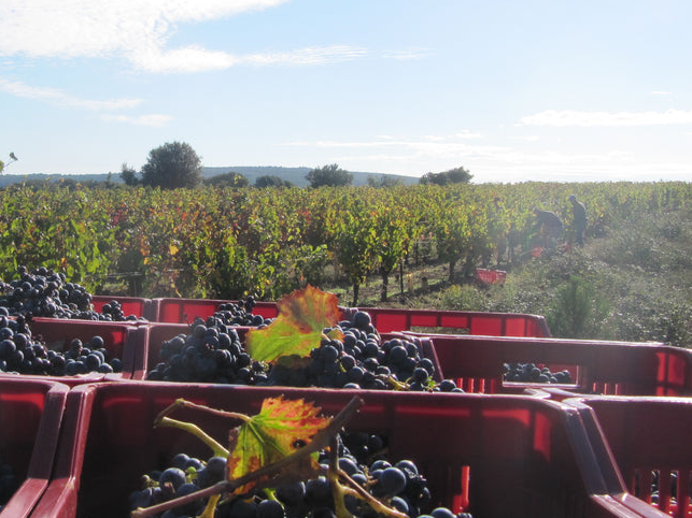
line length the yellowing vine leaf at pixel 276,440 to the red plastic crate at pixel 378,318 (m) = 0.778
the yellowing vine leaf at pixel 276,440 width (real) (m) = 0.064
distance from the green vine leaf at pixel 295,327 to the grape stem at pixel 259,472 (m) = 0.230
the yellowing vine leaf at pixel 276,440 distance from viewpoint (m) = 0.541
